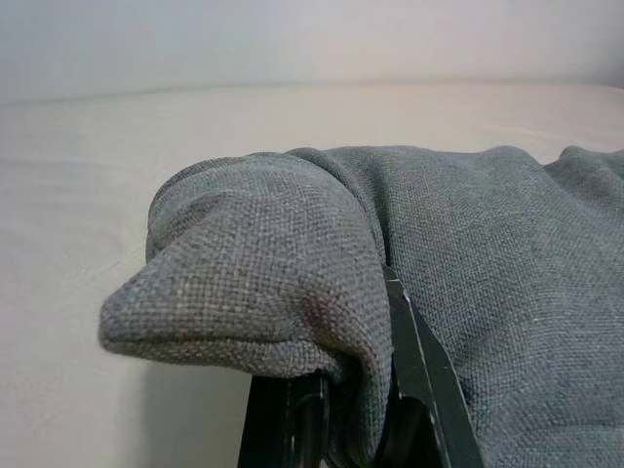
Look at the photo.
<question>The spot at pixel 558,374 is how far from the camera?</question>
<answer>7.4 cm</answer>
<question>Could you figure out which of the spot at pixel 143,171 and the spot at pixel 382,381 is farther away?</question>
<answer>The spot at pixel 143,171</answer>
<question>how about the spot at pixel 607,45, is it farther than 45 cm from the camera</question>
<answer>Yes</answer>
